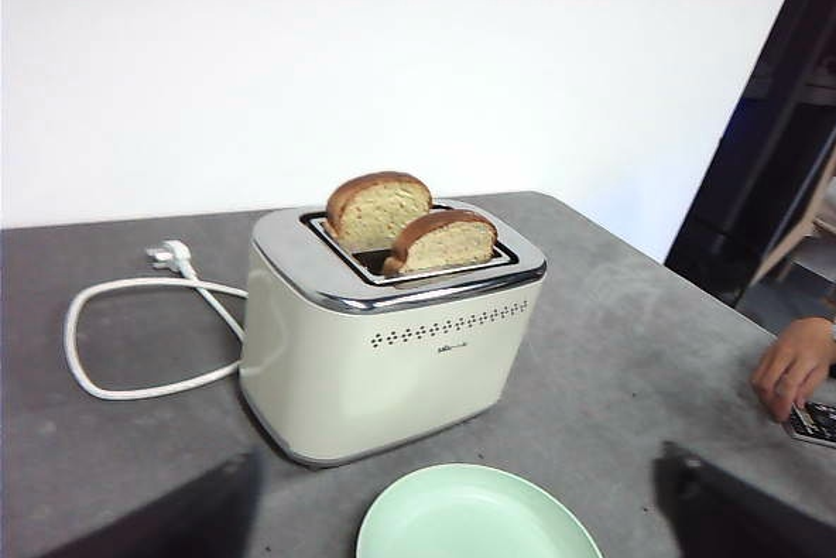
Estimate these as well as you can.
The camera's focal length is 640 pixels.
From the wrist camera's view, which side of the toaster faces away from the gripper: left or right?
left
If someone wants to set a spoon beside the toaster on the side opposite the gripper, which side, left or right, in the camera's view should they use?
left
